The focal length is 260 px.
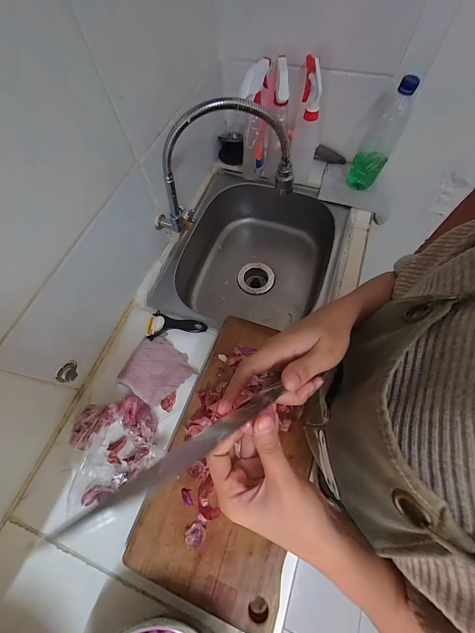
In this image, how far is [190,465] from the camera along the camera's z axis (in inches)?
16.37

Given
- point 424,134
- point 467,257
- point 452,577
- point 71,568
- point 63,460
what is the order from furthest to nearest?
point 424,134, point 63,460, point 71,568, point 467,257, point 452,577

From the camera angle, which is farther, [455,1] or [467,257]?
[455,1]

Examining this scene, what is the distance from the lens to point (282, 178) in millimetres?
524

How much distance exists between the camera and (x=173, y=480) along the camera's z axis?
407 mm

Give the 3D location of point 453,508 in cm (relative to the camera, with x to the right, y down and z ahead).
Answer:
(14.4, 12.8, 17.0)

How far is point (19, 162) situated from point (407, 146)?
83.3 centimetres

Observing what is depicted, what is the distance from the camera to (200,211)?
0.65 metres

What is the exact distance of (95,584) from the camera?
378 millimetres

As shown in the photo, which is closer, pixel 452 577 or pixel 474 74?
pixel 452 577

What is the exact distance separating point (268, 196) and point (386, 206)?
13.37 inches

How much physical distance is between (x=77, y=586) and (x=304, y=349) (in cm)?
49.4

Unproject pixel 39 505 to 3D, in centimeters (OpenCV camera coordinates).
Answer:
(-32.8, 31.3, 42.5)

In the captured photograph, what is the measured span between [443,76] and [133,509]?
0.94 m

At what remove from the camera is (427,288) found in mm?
272

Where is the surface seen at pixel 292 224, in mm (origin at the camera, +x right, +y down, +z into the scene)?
(174, -292, 813)

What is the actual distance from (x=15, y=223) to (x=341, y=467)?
2.623 ft

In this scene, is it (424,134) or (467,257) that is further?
(424,134)

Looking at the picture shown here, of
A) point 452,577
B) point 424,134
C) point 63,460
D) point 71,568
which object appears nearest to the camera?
point 452,577

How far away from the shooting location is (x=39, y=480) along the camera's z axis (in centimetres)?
44.1

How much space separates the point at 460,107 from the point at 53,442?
40.14 inches

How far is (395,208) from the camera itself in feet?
2.46

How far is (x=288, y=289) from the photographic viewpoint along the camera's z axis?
0.75 metres
